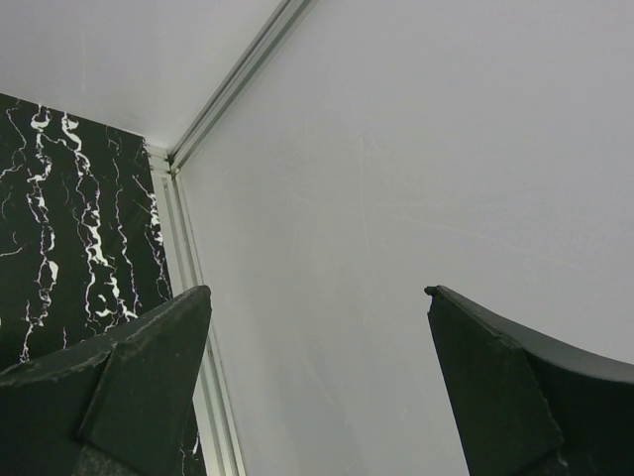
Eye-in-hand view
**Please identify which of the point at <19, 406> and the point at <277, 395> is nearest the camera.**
The point at <19, 406>.

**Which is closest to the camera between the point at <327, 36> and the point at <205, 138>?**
The point at <327, 36>.

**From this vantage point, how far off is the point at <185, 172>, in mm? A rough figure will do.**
737 millimetres.

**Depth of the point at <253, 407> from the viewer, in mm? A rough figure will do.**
554 millimetres.

